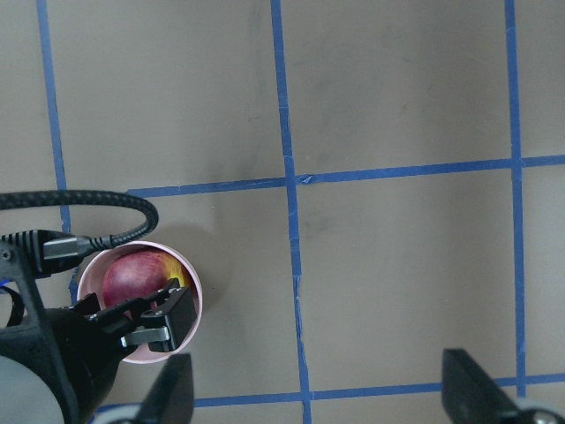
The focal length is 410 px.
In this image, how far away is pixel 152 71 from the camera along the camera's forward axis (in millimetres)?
420

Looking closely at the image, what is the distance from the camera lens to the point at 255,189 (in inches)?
16.89

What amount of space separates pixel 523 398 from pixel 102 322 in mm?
440

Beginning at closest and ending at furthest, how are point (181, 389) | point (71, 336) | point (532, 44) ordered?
point (181, 389), point (71, 336), point (532, 44)

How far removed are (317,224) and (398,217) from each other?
85mm

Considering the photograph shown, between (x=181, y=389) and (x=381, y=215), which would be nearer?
(x=181, y=389)

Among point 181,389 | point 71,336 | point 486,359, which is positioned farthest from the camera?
point 486,359

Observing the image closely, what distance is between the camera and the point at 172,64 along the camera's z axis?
0.419m

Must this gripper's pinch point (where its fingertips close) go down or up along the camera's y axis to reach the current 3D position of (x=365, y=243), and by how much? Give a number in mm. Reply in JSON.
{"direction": "up", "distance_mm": 26}

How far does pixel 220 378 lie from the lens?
1.471 ft

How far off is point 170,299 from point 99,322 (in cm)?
5.0

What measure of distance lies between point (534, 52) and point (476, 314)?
275 mm

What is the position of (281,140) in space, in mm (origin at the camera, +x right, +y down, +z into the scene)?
(-3, -76, 424)

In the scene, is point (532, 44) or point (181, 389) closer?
point (181, 389)

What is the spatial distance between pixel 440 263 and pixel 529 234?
97mm

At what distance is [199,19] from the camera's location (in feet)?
1.359

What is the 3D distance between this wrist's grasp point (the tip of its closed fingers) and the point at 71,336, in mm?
147

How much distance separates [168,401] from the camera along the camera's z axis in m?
0.116

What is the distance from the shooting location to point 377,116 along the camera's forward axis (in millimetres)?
420

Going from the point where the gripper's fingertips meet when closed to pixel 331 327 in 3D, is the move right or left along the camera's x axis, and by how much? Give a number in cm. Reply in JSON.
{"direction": "right", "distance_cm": 3.9}

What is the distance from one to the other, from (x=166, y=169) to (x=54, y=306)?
0.194 meters

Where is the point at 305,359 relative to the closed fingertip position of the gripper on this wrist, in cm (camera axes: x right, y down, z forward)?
(1.1, 10.1, 28.5)

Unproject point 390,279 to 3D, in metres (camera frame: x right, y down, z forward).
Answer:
(0.113, 0.070, 0.435)

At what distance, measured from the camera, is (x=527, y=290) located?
0.434 meters

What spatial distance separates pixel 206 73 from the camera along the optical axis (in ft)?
1.375

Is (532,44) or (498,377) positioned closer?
(532,44)

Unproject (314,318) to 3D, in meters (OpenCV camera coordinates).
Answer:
(0.033, 0.113, 0.440)
